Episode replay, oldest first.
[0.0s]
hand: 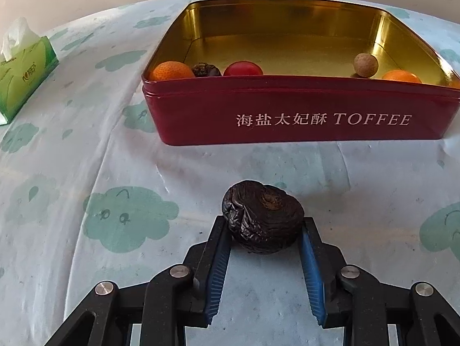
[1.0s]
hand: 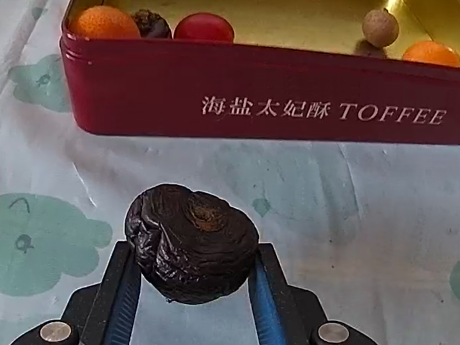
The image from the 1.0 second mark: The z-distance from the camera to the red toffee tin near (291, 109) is seventeen centimetres.
